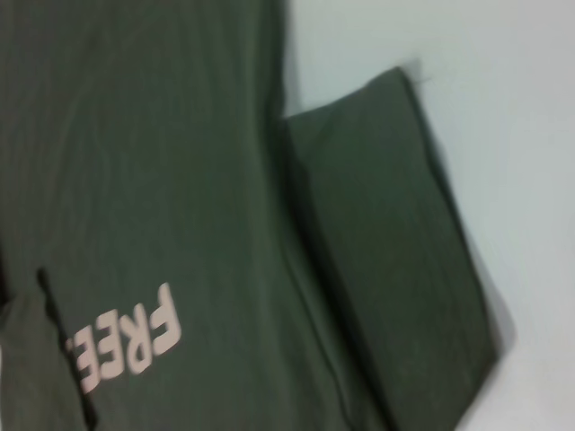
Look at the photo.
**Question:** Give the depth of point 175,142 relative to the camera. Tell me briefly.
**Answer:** I'd say 41.7cm.

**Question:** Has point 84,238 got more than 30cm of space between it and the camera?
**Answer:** yes

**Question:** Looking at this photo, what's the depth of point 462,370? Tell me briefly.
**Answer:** Roughly 25.1cm from the viewpoint.

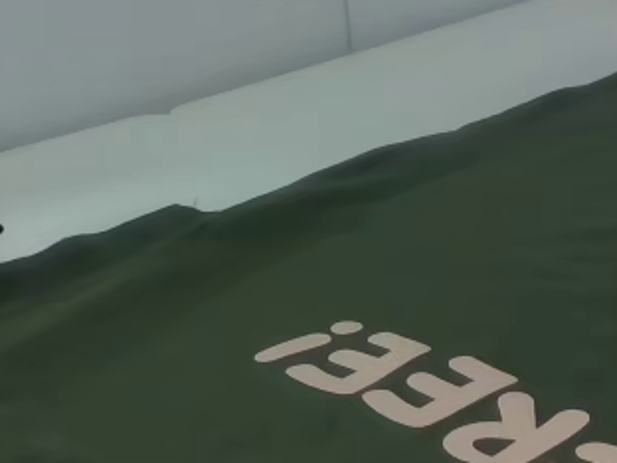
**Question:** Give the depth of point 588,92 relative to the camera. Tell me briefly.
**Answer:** I'd say 84.8cm.

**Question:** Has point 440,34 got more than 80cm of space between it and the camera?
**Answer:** yes

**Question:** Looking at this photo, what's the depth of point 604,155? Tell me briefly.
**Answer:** Roughly 71.0cm from the viewpoint.

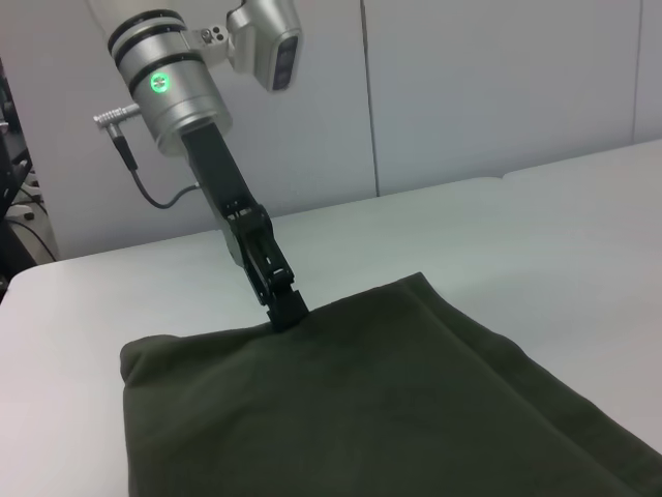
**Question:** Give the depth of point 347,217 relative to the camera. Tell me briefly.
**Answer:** I'd say 74.5cm.

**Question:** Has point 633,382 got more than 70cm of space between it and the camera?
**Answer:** no

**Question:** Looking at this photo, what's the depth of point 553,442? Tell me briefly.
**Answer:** Roughly 34.1cm from the viewpoint.

